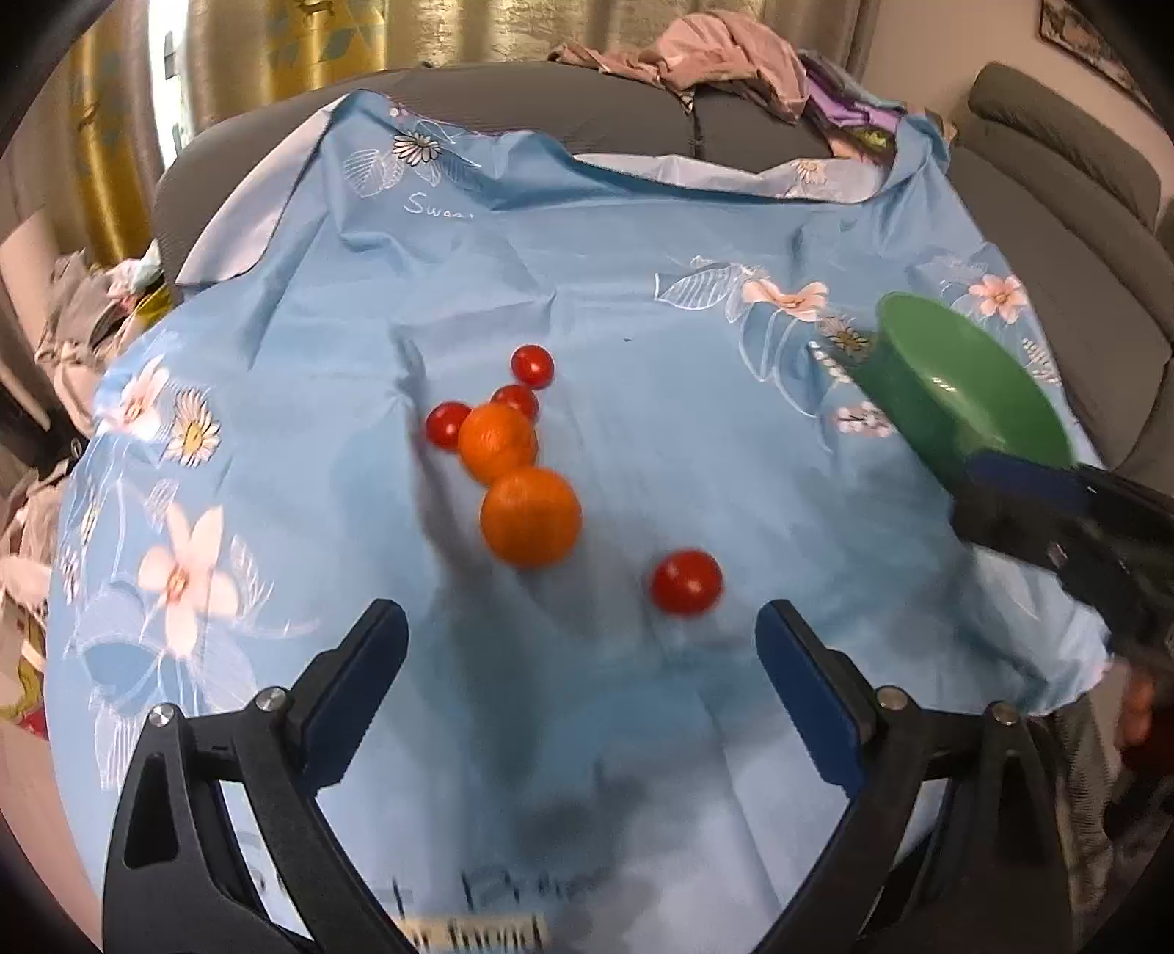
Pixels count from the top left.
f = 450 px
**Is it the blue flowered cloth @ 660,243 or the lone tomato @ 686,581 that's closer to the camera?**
The lone tomato is nearer.

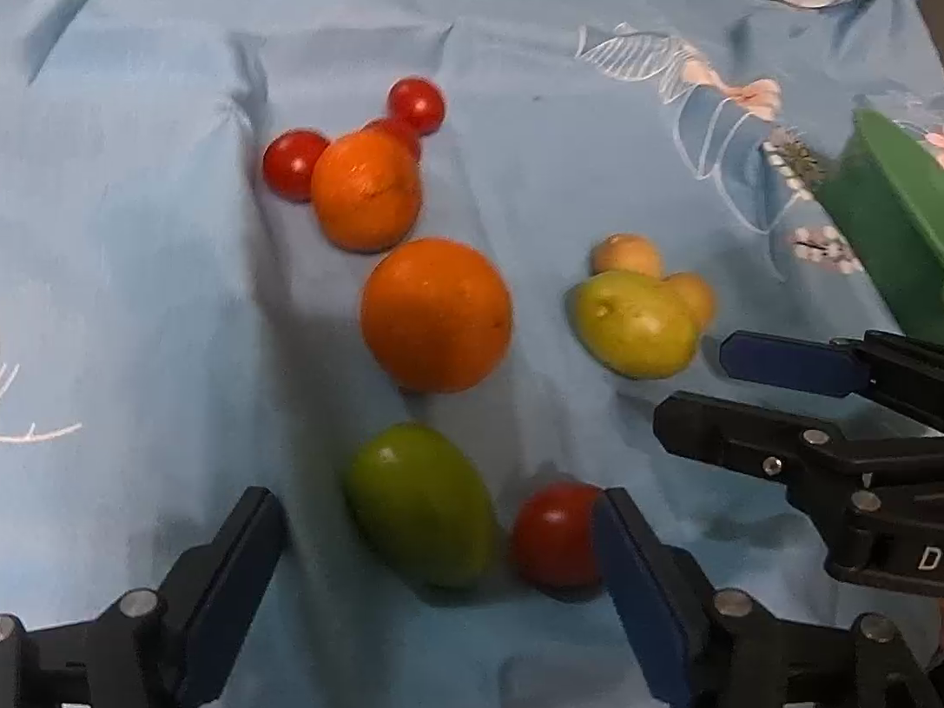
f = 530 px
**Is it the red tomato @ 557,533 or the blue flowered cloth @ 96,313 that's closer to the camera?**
The red tomato is nearer.

